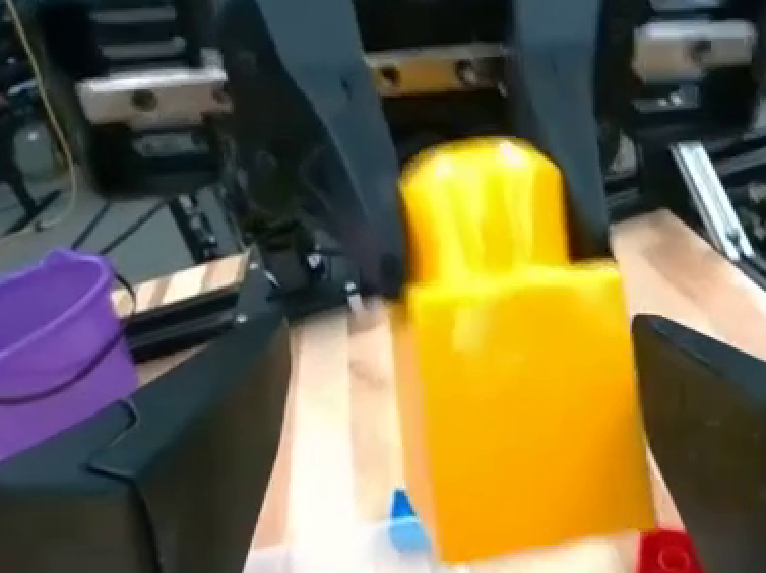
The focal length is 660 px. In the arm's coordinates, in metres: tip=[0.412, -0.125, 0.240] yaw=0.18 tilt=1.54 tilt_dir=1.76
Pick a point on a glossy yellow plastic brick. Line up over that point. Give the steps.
Glossy yellow plastic brick: at (513, 340)
Spot straight below the gripper: (467, 348)
Gap right in the image ≈ 0.007 m
Gap up in the image ≈ -0.017 m
Image right, in the arm's axes = (cos(yaw), sin(yaw)) = (cos(0.18), sin(0.18)) = (0.984, 0.179)
Image up, in the arm's axes = (-sin(yaw), cos(yaw)) = (-0.179, 0.984)
Move = gap right × image right + gap up × image up = 0.007 × (0.984, 0.179) + (-0.017) × (-0.179, 0.984) = (0.010, -0.015) m
Goal = tip + move = (0.412, -0.125) + (0.010, -0.015) = (0.422, -0.140) m
Length of the move = √(0.010² + (-0.015)²) = 0.018 m
Already lined up (within 0.02 m)? 0.018 < 0.02, so yes
